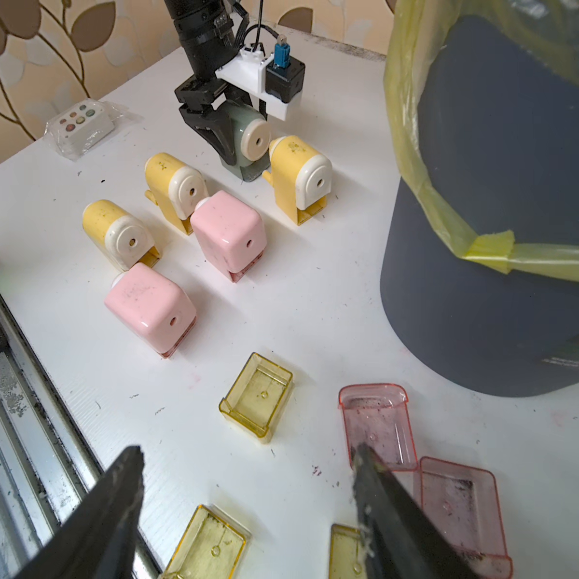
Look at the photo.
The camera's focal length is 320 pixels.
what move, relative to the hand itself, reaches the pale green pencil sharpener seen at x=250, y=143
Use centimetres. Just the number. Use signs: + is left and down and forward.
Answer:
[0.2, -5.3, 38.0]
